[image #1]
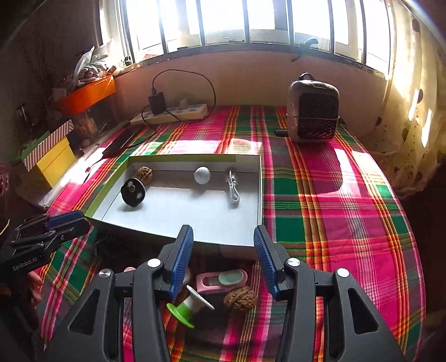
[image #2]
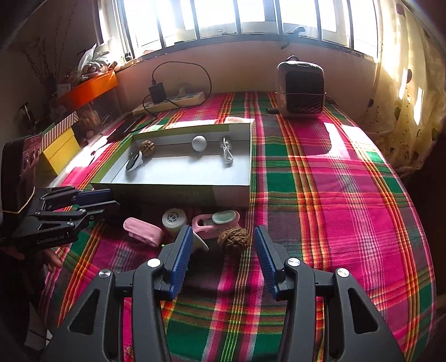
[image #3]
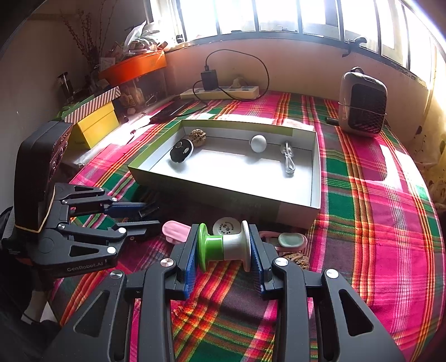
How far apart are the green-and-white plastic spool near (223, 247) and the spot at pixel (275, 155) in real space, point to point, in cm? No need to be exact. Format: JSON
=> {"value_cm": 19}
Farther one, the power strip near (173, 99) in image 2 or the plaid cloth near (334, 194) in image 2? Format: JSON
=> {"value": "power strip"}
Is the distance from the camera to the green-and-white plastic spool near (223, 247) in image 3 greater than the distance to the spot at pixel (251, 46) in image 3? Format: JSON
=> {"value": false}
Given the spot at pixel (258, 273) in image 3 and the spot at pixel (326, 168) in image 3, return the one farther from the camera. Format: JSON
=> {"value": "spot at pixel (326, 168) in image 3"}
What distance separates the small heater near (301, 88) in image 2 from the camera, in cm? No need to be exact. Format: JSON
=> {"value_cm": 29}
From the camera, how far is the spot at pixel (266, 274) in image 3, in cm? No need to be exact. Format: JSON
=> {"value_cm": 7}
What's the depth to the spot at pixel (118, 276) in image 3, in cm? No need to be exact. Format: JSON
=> {"value_cm": 6}
